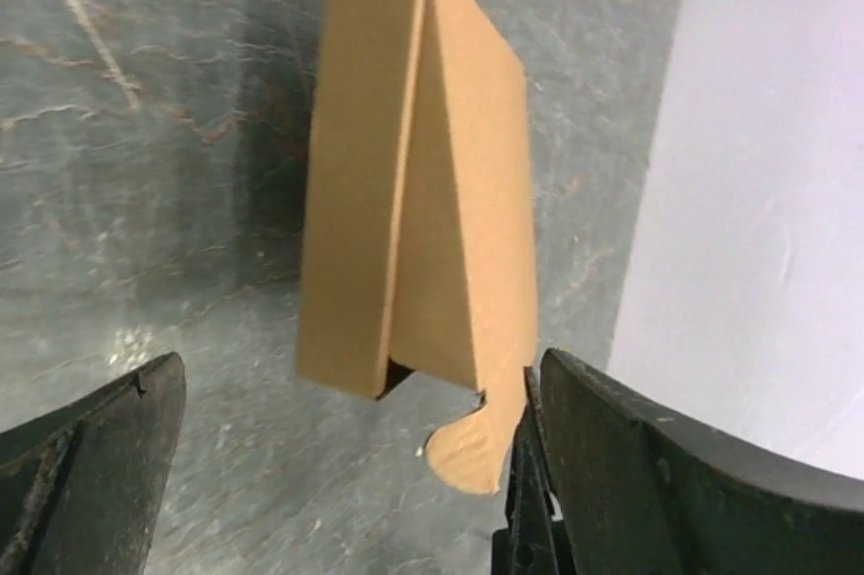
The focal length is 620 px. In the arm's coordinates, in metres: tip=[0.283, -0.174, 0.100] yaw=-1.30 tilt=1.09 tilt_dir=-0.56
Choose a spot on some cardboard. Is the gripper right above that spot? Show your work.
Cardboard: at (419, 280)
Spot straight below the gripper: (128, 310)
Gap right in the picture ~ 0.044 m
Gap up in the picture ~ 0.012 m
Picture right, in the arm's axes = (cos(yaw), sin(yaw)) = (cos(-1.30), sin(-1.30)) = (0.267, -0.964)
Picture up, in the arm's axes = (-sin(yaw), cos(yaw)) = (0.964, 0.267)
Move = gap right * picture right + gap up * picture up = 0.044 * (0.267, -0.964) + 0.012 * (0.964, 0.267) = (0.023, -0.039) m
Target = tip + move = (0.283, -0.174) + (0.023, -0.039) = (0.306, -0.213) m
Length of the move = sqrt(0.023**2 + (-0.039)**2) = 0.045 m
Lined up (within 0.02 m)? 0.045 >= 0.02, so no
